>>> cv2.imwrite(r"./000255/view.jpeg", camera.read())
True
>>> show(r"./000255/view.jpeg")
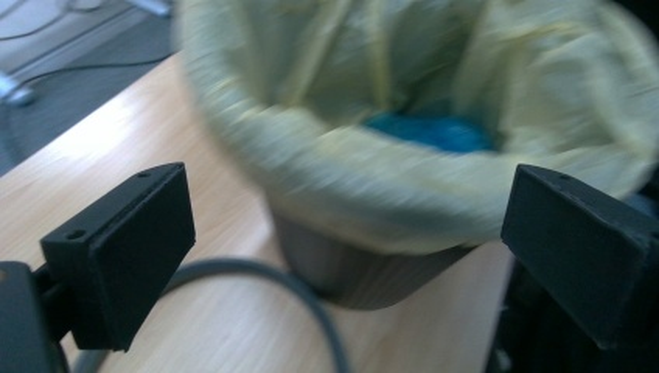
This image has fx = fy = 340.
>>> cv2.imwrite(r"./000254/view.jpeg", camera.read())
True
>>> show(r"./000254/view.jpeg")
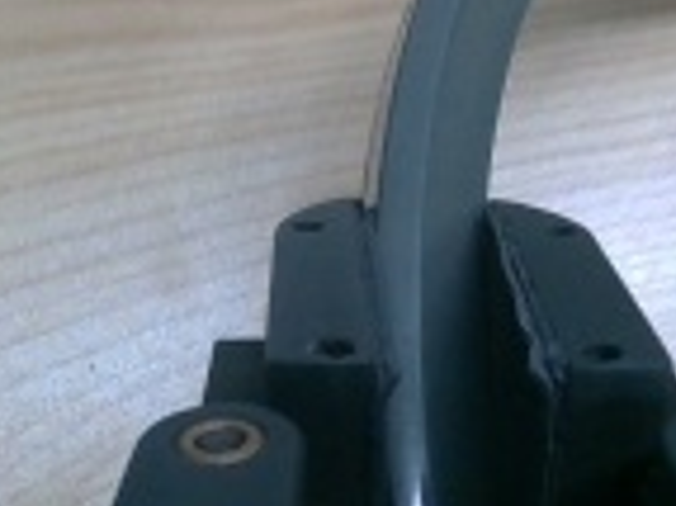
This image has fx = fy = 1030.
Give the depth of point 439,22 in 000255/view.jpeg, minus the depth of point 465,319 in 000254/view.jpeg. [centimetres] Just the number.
17.1
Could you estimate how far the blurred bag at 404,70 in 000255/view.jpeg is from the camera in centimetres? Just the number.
30.8
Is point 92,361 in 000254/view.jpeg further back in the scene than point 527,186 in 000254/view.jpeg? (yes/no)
no
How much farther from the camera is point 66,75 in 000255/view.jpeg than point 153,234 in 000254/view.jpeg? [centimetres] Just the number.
124.2
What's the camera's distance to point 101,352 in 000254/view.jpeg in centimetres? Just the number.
16.0
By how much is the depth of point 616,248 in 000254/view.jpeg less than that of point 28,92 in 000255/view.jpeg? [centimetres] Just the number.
111.9
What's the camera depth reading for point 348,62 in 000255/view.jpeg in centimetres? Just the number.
28.0
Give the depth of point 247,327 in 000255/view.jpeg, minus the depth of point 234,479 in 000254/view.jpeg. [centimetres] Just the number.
27.5
